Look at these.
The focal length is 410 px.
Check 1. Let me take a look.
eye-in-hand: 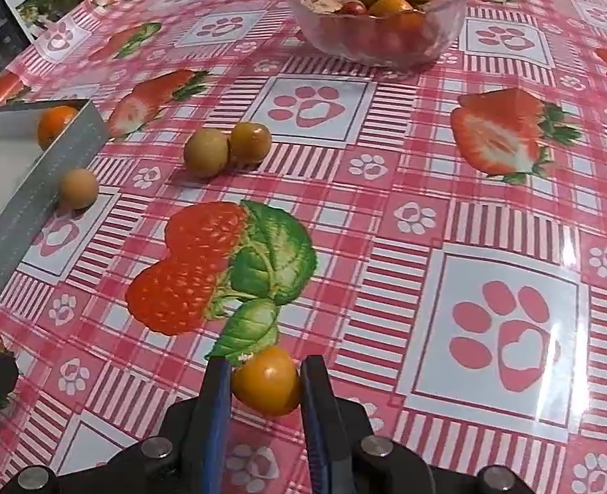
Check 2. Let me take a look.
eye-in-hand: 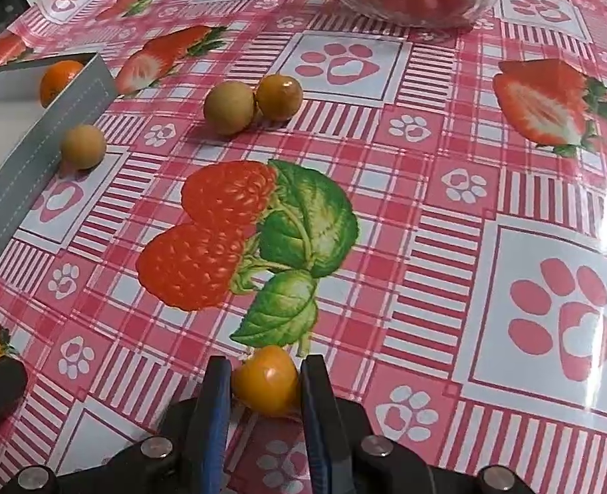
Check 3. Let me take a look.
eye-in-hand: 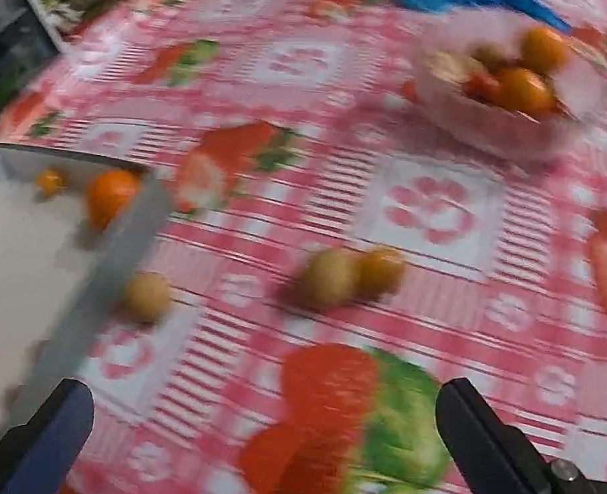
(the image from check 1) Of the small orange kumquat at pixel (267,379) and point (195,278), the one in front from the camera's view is the small orange kumquat at pixel (267,379).
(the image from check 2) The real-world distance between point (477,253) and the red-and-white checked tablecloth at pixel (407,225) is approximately 30mm.
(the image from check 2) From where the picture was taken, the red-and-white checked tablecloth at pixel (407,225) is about 156mm away.
